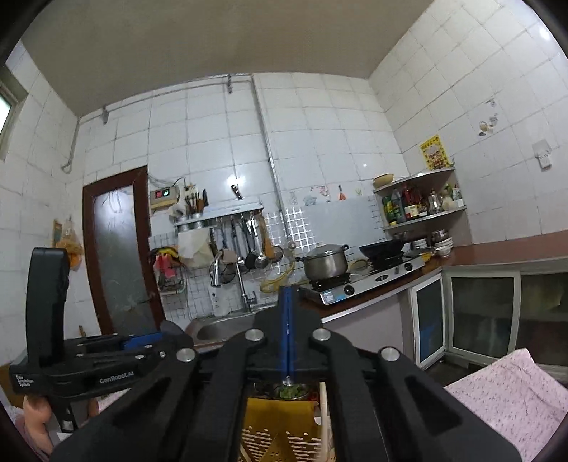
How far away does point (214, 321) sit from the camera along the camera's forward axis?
3.867ft

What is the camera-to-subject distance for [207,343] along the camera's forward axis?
2.668 feet

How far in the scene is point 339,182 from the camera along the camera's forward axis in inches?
66.34

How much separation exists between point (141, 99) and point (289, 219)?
5.699 ft

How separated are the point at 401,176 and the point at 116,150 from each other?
2543 mm

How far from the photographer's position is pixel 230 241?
138.7cm

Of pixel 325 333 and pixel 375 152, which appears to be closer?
pixel 325 333

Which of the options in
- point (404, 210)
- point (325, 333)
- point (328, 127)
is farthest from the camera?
point (328, 127)

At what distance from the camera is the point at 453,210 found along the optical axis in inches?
50.66

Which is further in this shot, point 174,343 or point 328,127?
point 328,127

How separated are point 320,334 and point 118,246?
171.3cm

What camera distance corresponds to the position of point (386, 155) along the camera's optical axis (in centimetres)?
185.6

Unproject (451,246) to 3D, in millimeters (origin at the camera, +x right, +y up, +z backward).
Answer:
(1335, -119, -1394)

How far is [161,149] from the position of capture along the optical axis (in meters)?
1.422

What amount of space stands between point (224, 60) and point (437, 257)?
233.4 cm

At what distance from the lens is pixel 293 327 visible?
8.6 centimetres

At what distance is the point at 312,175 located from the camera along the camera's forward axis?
1.642 metres

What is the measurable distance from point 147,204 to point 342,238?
1.450 m

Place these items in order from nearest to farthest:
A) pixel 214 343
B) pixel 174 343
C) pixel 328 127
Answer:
pixel 174 343
pixel 214 343
pixel 328 127

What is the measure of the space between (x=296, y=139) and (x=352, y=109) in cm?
75.2

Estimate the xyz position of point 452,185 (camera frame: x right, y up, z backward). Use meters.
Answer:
(1.354, 0.369, -1.375)

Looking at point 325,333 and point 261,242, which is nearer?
point 325,333

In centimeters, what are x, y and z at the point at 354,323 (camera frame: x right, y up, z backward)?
(34.8, -45.7, -99.3)
